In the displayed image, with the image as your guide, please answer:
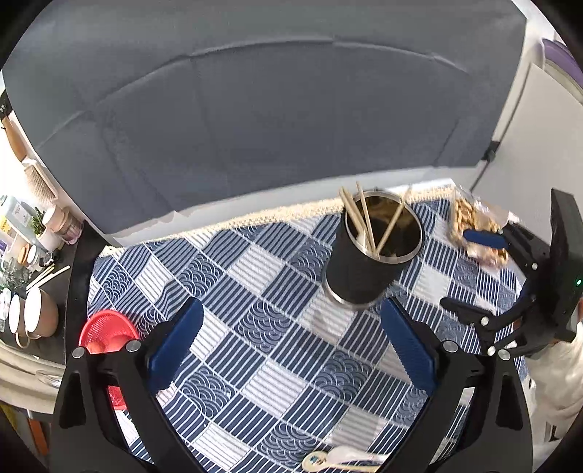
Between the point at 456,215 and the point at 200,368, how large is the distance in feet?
1.945

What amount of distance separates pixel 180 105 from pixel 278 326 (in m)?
0.382

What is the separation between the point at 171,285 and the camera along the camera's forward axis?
0.370m

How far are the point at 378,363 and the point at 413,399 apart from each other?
98mm

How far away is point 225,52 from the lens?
0.224 metres

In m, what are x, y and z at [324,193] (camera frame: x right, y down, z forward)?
(0.074, -0.096, 0.490)

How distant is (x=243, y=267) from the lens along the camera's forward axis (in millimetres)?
395

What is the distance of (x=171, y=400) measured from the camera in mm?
256

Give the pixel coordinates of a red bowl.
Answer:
(106,333)

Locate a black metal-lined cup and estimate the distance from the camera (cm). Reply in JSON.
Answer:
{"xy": [368, 255], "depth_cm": 22.4}

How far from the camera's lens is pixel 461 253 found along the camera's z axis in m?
0.396

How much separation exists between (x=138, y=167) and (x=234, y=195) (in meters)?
0.215

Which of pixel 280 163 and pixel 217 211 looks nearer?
pixel 280 163

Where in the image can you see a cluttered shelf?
(33, 255)

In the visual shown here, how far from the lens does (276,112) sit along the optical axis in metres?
0.331

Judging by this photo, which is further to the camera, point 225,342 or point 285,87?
point 225,342

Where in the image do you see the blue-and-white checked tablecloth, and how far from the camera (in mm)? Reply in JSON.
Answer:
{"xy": [262, 328], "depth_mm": 336}

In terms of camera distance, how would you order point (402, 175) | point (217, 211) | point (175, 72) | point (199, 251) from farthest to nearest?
point (402, 175), point (217, 211), point (199, 251), point (175, 72)

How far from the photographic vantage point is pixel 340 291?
33.2 cm

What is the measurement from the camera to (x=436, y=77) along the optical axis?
292mm

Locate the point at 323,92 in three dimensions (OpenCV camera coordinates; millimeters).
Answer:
(54, -238, 314)
